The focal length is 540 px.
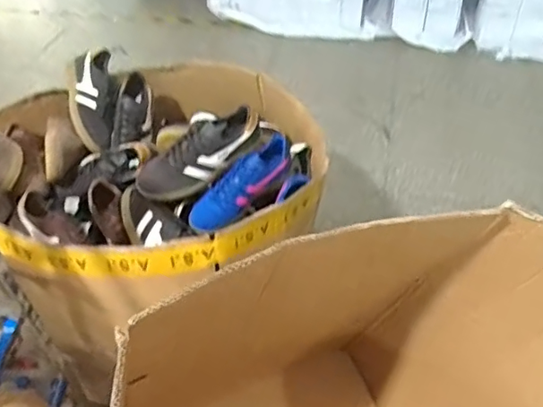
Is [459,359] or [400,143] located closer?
[459,359]

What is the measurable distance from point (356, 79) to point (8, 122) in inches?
68.81

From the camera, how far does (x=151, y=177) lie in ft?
3.831

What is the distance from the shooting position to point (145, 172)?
46.23 inches

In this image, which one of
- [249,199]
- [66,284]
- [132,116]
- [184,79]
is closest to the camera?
[66,284]

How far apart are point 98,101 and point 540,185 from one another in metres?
1.653

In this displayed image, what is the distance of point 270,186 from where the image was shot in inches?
46.65

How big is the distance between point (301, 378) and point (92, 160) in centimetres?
68.2

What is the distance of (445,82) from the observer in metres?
2.622

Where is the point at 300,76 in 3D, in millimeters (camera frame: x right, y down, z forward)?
(142, -619, 2618)

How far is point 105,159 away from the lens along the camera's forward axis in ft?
3.946

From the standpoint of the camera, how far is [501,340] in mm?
866

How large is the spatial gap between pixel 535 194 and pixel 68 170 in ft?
5.494

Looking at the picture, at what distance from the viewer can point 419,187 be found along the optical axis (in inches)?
81.16

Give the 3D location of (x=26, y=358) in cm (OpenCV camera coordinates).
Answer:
(-60.8, 38.3, 132.8)

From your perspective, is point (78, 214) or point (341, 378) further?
point (78, 214)

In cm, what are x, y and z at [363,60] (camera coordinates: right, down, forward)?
(49.0, -76.2, 285.8)

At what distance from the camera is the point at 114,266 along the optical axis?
0.980 metres

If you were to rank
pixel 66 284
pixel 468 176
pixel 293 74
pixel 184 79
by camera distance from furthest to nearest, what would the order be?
pixel 293 74 → pixel 468 176 → pixel 184 79 → pixel 66 284

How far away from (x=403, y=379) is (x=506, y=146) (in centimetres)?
149.0

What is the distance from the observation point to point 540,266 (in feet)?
2.429

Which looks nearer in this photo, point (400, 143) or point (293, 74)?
point (400, 143)

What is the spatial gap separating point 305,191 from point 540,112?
173.1 cm
